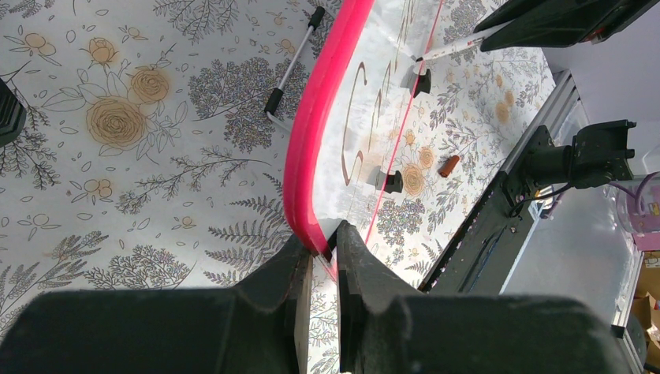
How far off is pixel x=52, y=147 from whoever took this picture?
Approx. 23.8 centimeters

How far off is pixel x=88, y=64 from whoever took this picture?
Approx. 25.4 centimeters

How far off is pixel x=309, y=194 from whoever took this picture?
Approx. 7.9 centimeters

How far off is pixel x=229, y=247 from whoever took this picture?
Approx. 30.0 centimeters

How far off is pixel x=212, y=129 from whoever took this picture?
Approx. 30.1 centimeters

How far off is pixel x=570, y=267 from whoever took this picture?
Approx. 66.2 centimeters

